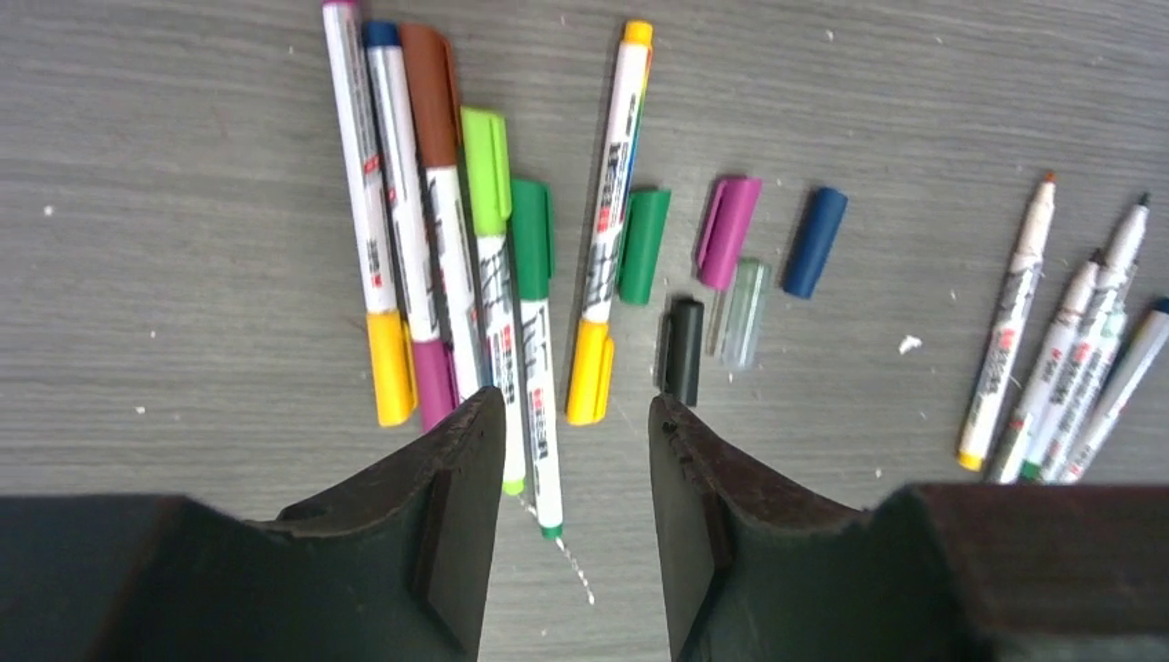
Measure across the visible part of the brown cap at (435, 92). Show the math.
Actual size ≈ 1.5 cm
Opposite edges: (409, 97), (457, 89)
Size in pixels = √((457 - 409)² + (97 - 89)²) = 49 px
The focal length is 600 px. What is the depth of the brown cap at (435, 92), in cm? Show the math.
Distance = focal length · actual size / size in pixels = 600 · 1.5 / 49 = 18.4 cm
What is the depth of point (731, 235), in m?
0.21
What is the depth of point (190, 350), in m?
0.20
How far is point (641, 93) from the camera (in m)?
0.19
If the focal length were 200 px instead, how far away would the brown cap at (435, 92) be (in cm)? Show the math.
Distance = focal length · actual size / size in pixels = 200 · 1.5 / 49 = 6.1 cm
